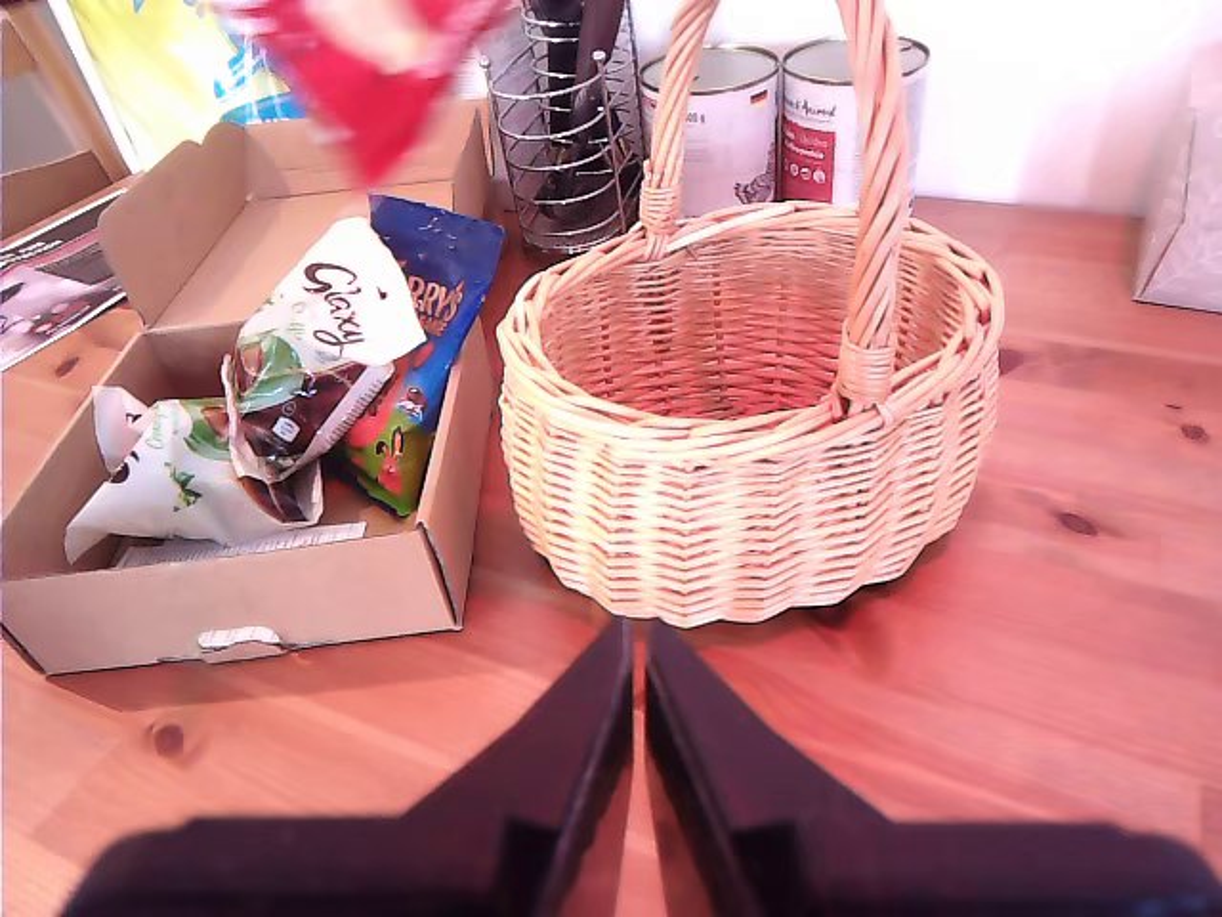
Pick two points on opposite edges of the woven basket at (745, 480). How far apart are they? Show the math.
Real span ≈ 19.9 cm
Opposite edges: (508, 314), (1003, 314)
Apparent span = 1003 - 508 = 495 px
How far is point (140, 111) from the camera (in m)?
0.813
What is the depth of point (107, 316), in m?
0.667
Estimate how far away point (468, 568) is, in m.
0.421
